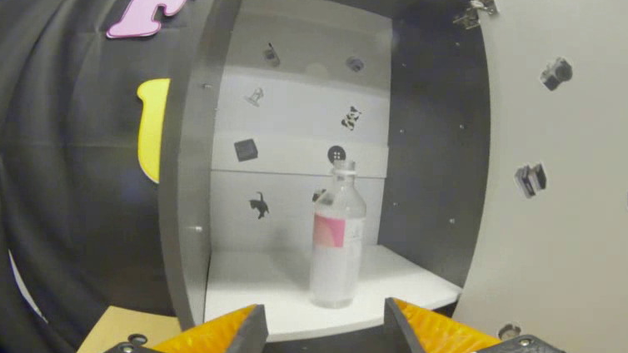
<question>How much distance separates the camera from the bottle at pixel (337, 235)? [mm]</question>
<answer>295</answer>
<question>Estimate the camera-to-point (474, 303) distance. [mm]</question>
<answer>303</answer>
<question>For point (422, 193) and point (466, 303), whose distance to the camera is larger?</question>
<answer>point (422, 193)</answer>
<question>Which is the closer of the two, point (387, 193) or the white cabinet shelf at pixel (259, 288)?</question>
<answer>white cabinet shelf at pixel (259, 288)</answer>
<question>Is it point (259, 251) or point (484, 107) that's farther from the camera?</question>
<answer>point (259, 251)</answer>
